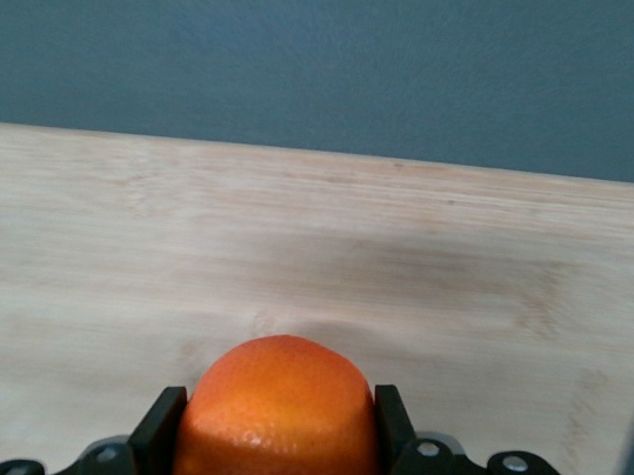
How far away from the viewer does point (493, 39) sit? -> 18.9 centimeters
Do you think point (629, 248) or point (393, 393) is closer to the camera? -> point (393, 393)
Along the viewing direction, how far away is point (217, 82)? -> 19.8 centimeters
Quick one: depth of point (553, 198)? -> 19.1 centimeters
